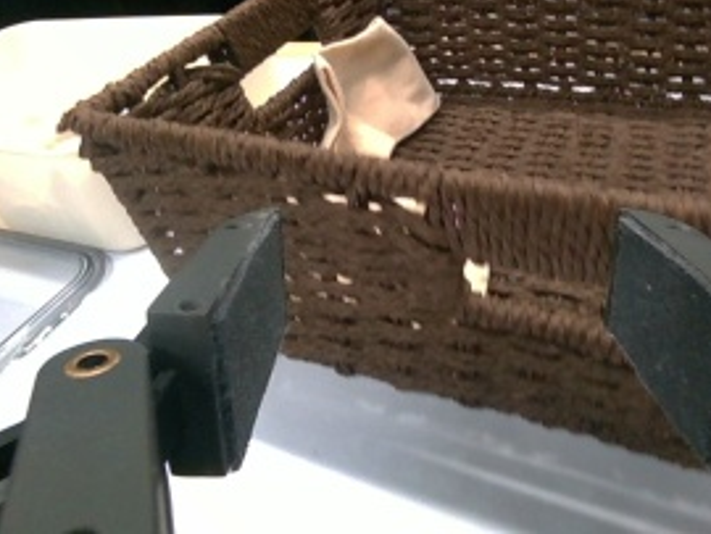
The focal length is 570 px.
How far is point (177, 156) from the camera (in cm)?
19.2
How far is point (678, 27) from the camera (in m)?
0.339
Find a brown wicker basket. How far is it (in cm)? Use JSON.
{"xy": [691, 64], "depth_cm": 34.9}
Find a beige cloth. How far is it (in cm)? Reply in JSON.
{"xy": [380, 96], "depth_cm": 36.4}
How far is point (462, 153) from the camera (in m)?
0.359
